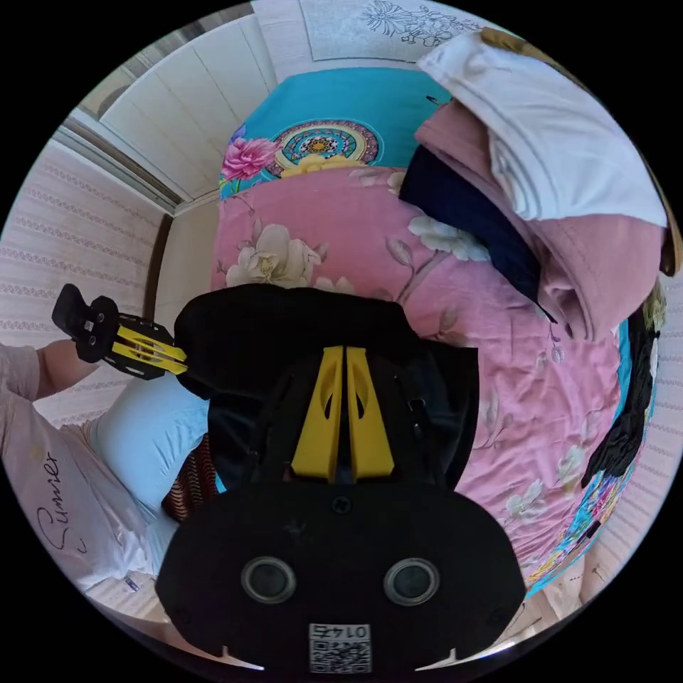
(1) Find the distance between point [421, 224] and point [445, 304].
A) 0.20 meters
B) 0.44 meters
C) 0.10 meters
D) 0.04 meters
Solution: C)
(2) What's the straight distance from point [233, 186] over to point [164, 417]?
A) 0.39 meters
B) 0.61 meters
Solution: A)
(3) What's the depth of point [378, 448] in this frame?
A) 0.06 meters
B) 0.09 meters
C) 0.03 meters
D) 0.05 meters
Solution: A)
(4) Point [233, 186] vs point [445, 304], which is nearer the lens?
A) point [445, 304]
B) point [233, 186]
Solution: A)
